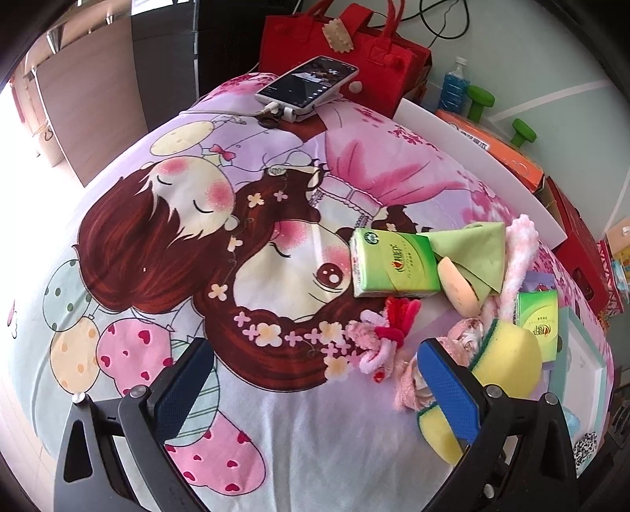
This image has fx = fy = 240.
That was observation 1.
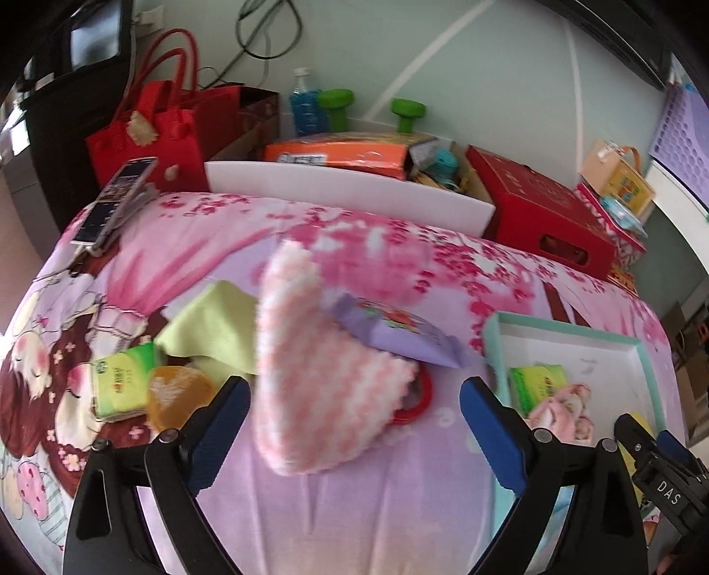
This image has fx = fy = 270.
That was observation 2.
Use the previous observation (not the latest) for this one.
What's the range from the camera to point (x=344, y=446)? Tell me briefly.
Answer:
Around 12.2 cm.
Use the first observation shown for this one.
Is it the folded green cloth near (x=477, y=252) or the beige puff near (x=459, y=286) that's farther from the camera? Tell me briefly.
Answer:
The folded green cloth lies farther out.
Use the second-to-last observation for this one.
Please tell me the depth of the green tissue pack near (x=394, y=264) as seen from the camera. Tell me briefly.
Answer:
16.1 cm or so.
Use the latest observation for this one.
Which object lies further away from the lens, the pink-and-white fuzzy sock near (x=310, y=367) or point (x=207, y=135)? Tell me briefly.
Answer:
It would be point (x=207, y=135).
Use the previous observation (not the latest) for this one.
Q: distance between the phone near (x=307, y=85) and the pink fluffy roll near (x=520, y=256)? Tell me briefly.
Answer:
roughly 31.5 cm
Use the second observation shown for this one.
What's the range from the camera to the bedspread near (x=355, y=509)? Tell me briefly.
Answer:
Roughly 13.3 cm from the viewpoint.
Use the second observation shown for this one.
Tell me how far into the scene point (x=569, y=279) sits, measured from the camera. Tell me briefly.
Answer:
Somewhere near 30.4 cm.
